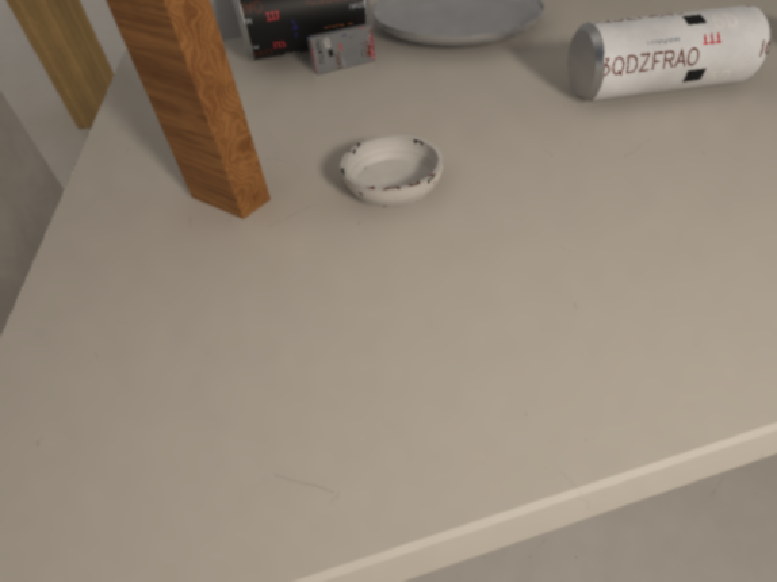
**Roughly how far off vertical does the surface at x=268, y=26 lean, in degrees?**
2°.

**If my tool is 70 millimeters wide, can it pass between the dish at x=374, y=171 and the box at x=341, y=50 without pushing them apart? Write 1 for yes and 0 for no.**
1

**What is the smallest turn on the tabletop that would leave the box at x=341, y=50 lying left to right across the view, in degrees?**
27°.

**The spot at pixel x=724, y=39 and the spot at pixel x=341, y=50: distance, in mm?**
291 millimeters.

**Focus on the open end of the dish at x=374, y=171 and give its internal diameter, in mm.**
54 millimeters.

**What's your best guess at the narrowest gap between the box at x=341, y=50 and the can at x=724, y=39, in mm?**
166 millimeters.

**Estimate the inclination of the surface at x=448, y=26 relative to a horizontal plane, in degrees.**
0°.

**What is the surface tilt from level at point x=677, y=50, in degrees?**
64°.

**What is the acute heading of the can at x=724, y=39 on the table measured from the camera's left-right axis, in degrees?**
8°.

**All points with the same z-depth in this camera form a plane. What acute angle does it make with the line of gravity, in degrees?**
46°.

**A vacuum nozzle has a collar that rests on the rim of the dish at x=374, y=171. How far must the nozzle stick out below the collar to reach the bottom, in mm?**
13 millimeters.

